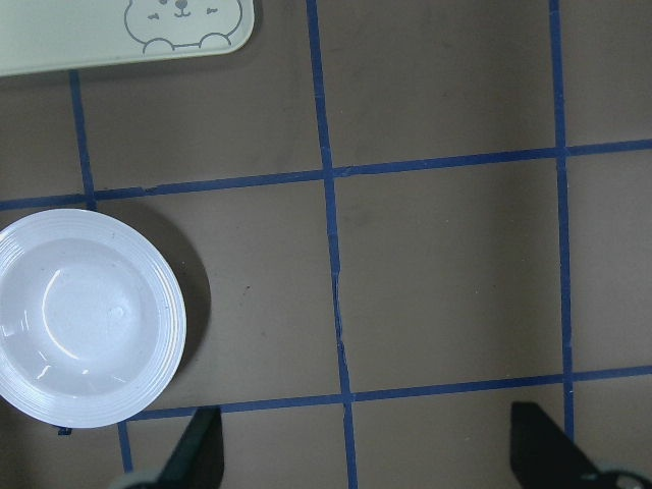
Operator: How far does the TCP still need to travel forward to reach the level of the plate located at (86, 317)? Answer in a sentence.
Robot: Counting only the direction the gripper points, the plate is ahead of the jaw tips by 32.8 cm.
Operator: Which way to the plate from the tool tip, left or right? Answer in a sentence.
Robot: With the gripper as reference, the plate sits to the left.
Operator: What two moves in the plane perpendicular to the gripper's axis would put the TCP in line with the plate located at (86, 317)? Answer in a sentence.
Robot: In the gripper's own frame, pointing the fingers straight at the plate located at (86, 317) calls for a shift of 26.5 cm to the left and 5.5 cm down.
